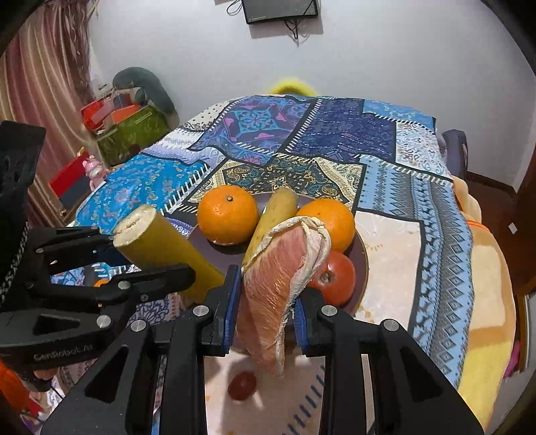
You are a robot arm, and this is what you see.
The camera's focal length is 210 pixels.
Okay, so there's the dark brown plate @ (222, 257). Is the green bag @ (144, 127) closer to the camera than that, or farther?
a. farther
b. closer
a.

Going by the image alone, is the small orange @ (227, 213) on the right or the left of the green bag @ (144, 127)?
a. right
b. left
a.

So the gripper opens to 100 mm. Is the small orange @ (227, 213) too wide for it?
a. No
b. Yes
a.

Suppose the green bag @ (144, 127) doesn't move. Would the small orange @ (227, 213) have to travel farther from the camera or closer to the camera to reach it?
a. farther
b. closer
a.

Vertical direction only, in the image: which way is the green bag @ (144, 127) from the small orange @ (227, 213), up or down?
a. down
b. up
b.

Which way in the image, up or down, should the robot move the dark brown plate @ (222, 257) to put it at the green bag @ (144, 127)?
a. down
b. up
b.

